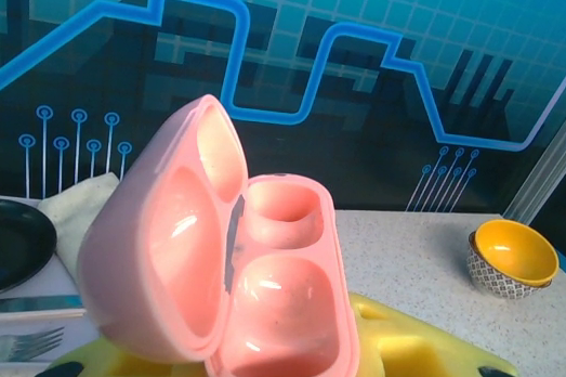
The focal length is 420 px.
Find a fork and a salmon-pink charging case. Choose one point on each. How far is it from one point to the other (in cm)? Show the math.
Fork: pixel (9, 348), depth ≈ 35.9 cm
Salmon-pink charging case: pixel (209, 264), depth ≈ 6.7 cm
Offset in the image plane ≈ 26.0 cm
Depth offset = 35.9 - 6.7 = 29.2 cm
Total distance = √(offset in the image plane² + depth offset²) = √(26.0² + 29.2²) = 39.1 cm
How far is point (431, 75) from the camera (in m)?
0.631
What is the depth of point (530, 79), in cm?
69.8
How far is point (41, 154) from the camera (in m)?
0.512
